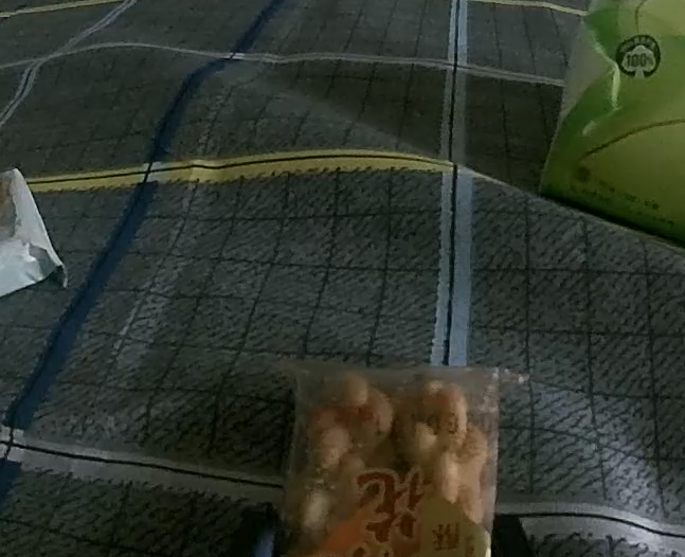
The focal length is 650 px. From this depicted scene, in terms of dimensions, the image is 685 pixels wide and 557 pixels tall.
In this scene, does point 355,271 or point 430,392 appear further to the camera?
point 355,271

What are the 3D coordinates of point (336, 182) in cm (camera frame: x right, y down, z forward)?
(-0.2, -3.1, 20.5)

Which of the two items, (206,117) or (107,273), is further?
(206,117)

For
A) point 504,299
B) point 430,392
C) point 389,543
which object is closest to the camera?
point 389,543

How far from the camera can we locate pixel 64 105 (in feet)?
0.898

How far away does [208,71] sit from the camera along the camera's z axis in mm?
266

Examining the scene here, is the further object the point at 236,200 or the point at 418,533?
the point at 236,200

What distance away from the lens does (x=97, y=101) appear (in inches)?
10.68

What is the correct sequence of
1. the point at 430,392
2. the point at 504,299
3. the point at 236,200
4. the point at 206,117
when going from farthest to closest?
the point at 206,117
the point at 236,200
the point at 504,299
the point at 430,392

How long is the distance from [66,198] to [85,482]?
0.391 ft

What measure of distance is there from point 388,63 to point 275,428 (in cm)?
19.7

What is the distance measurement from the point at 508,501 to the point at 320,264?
0.087 meters

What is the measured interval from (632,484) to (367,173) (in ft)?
0.407

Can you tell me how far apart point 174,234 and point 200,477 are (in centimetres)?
8.8

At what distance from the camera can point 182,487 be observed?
13.4 centimetres

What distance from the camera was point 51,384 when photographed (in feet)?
0.515

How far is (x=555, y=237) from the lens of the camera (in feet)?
0.596

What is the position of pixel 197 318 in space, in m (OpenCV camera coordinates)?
(-0.039, 0.010, 0.172)

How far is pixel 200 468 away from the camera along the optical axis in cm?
13.8

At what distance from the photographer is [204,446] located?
0.142m

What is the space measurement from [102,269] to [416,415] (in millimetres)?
115

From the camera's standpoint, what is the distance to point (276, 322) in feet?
0.554

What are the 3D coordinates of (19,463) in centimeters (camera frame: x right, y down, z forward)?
(-7.9, 4.2, 13.9)
